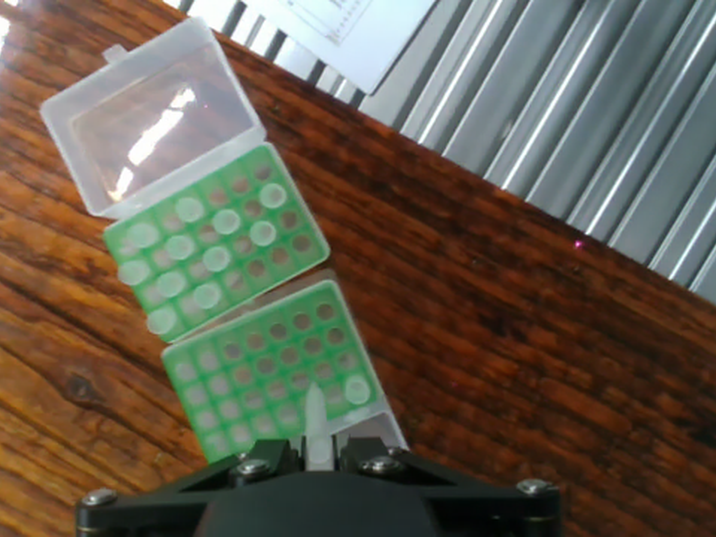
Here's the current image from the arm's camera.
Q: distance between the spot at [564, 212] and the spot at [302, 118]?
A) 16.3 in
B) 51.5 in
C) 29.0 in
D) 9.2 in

D)

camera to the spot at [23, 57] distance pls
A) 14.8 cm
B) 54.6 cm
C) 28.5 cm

B)

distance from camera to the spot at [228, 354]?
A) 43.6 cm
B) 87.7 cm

A)

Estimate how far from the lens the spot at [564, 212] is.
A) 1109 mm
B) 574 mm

B)

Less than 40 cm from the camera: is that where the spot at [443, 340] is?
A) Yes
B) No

B)

